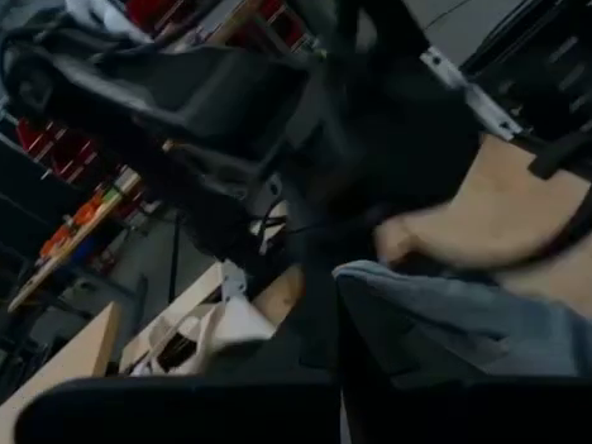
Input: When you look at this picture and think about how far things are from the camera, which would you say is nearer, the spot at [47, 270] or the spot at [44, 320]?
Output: Going with the spot at [47, 270].
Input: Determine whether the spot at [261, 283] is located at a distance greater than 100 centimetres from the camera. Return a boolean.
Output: False
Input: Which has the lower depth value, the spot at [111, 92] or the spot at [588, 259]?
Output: The spot at [111, 92], I think.
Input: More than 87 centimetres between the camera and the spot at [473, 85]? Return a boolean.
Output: False
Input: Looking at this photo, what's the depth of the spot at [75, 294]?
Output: 374.3 centimetres, roughly.
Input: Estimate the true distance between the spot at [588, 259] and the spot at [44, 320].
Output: Somewhere around 416.8 centimetres.
